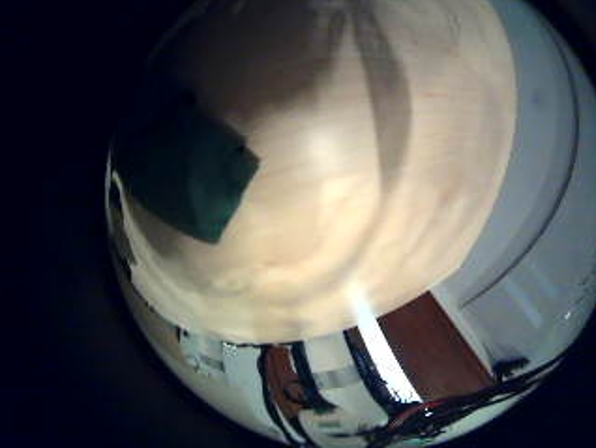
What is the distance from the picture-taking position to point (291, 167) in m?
0.046

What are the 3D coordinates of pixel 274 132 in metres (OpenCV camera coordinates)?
(-0.009, -0.026, 0.039)

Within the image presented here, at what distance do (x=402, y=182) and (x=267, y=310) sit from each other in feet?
0.461

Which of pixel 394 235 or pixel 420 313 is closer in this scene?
pixel 394 235

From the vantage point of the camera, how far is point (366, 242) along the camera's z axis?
2.75 inches

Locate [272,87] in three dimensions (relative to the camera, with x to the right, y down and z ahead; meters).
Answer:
(-0.011, -0.037, 0.030)

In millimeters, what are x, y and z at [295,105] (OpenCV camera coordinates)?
(-4, -33, 33)

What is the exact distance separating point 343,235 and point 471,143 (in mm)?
91

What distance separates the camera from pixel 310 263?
0.078 m

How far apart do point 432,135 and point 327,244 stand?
0.231 ft

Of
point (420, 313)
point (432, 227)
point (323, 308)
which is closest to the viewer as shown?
point (432, 227)

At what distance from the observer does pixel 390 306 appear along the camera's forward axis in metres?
0.169

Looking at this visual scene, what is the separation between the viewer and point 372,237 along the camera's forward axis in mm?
67

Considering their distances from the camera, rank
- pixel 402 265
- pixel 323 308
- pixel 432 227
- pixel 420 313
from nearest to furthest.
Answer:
pixel 432 227 < pixel 402 265 < pixel 323 308 < pixel 420 313

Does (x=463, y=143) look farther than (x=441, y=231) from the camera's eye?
No

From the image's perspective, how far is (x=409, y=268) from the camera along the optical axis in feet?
0.323

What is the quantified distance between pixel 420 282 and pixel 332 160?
0.631ft

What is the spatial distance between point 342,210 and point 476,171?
0.101 m

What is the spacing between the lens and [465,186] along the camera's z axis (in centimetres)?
4.4

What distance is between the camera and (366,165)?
44mm

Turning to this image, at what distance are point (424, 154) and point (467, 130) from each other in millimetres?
36

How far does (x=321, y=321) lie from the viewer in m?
0.155

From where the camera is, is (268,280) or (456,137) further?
(268,280)
